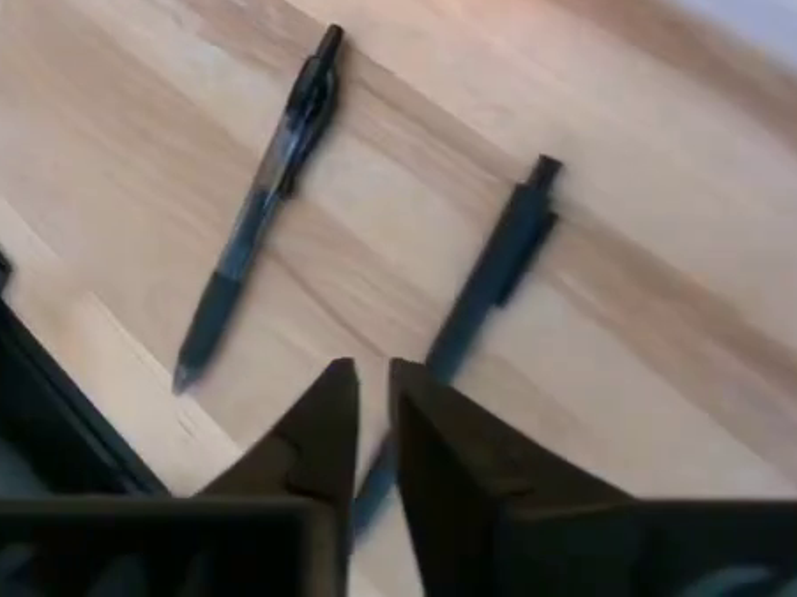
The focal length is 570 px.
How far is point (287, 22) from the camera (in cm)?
17.8
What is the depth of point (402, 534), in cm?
18.5
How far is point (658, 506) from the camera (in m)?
0.035
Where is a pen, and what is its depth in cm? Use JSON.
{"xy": [310, 105], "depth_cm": 17.3}
